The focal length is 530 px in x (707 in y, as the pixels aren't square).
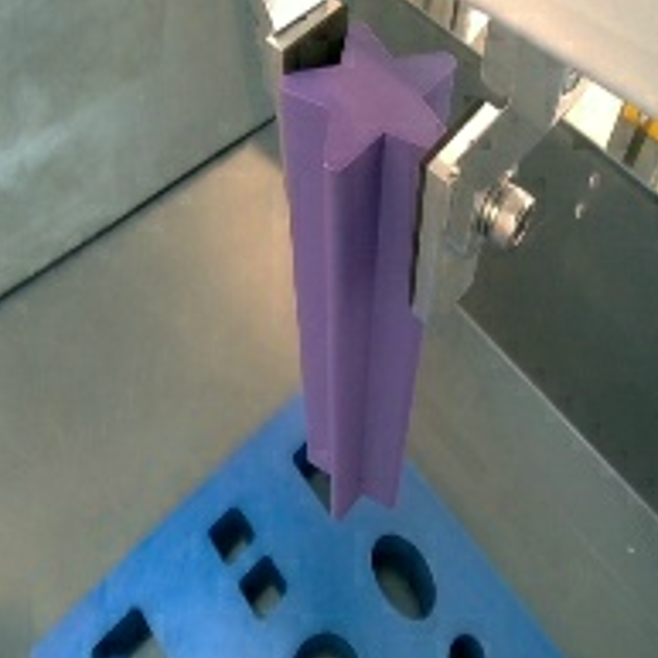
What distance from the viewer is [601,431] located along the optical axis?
411mm

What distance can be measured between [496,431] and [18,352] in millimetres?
401

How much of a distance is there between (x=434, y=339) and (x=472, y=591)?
0.186 meters

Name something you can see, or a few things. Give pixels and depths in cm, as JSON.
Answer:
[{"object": "peg", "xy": [349, 284], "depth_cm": 14.2}]

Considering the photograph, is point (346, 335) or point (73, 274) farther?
point (73, 274)

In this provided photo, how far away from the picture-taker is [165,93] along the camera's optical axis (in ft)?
1.697

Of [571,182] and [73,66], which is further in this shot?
[73,66]

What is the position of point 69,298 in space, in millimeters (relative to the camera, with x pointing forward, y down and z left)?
(479, -20, 230)

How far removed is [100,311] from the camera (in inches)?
18.64

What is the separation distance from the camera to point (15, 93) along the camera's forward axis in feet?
1.448

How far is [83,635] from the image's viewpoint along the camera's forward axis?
307mm

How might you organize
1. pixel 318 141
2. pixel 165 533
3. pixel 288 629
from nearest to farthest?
pixel 318 141 < pixel 288 629 < pixel 165 533

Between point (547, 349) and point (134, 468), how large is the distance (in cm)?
33.3

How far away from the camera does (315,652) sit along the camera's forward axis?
33.3 centimetres

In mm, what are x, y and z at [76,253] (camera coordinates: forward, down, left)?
(503, -52, 235)

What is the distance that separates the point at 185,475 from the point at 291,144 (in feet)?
1.011

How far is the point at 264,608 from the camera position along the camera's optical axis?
35.0cm

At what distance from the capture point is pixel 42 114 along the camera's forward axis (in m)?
0.459
